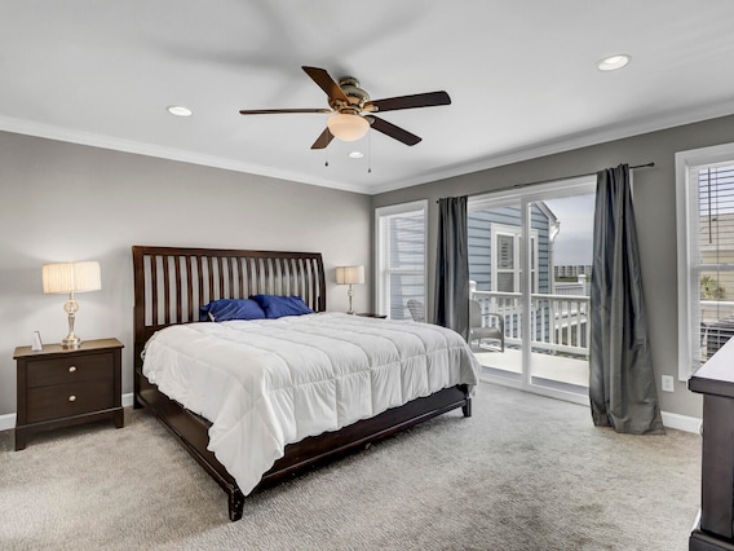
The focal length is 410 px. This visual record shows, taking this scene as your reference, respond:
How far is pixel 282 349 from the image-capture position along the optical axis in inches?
105

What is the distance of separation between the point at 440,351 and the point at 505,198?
2.18 meters

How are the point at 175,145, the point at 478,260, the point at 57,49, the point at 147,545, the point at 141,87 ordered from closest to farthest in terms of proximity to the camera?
the point at 147,545
the point at 57,49
the point at 141,87
the point at 175,145
the point at 478,260

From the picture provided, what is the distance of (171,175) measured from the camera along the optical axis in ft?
14.6

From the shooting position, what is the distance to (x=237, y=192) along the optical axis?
193 inches

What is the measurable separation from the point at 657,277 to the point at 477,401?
1982 mm

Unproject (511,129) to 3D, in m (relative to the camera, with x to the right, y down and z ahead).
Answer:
(1.33, -1.34, 3.71)

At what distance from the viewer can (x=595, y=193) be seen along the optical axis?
3.86 m

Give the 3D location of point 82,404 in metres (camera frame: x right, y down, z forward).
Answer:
(-2.32, 1.05, 3.44)

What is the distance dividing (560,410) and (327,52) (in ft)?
11.8

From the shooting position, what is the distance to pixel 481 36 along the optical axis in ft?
7.45

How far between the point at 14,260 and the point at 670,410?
575 centimetres

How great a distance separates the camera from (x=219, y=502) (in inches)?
93.6

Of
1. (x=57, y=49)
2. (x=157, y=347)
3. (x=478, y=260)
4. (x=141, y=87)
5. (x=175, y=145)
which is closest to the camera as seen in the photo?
(x=57, y=49)

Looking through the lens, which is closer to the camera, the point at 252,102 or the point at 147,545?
the point at 147,545

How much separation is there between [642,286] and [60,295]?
206 inches

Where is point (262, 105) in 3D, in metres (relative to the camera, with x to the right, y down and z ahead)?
(-0.81, -1.33, 3.24)

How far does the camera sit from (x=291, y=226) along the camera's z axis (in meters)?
5.39

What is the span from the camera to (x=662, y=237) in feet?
11.0

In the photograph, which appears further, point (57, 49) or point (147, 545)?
point (57, 49)

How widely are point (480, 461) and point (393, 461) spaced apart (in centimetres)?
60

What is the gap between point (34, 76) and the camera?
9.26 feet

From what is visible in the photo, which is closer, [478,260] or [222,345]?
[222,345]
